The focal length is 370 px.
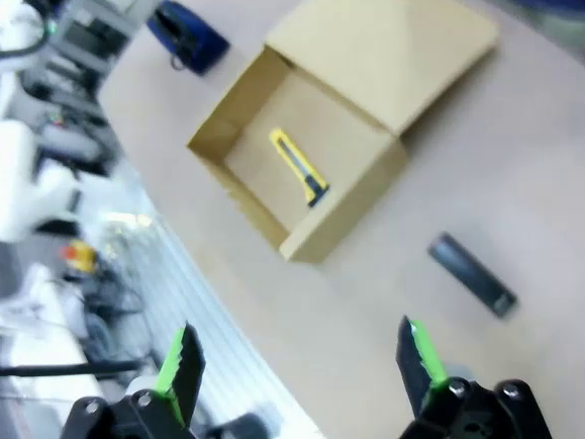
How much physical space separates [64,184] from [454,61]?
0.739 metres

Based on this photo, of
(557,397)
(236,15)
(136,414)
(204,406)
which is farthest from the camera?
(204,406)

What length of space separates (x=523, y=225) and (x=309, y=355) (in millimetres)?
314

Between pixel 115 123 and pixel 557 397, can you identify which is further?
pixel 115 123

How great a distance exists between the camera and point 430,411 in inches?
3.36

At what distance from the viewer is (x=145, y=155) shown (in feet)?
2.240

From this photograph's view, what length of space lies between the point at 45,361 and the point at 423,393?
43.95 inches

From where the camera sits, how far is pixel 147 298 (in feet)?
2.698

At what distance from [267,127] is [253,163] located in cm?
5.8

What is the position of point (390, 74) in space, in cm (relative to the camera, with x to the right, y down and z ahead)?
(10.9, -16.1, 37.8)

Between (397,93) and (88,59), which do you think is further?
(88,59)

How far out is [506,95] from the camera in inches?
15.11

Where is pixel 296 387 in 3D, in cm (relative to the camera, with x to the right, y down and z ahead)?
(0.5, 23.0, 46.8)

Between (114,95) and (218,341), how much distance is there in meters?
0.616

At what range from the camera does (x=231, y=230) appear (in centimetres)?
55.3

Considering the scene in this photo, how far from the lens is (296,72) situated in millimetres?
532

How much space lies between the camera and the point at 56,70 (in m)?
1.753

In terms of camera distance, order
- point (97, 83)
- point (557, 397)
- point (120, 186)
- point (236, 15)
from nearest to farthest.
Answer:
point (557, 397) < point (236, 15) < point (120, 186) < point (97, 83)

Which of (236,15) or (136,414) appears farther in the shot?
(236,15)

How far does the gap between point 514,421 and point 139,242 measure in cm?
89.0

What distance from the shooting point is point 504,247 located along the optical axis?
1.206 feet

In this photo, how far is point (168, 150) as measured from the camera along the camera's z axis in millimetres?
650

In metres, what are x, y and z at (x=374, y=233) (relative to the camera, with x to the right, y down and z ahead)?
(0.101, 0.017, 0.446)
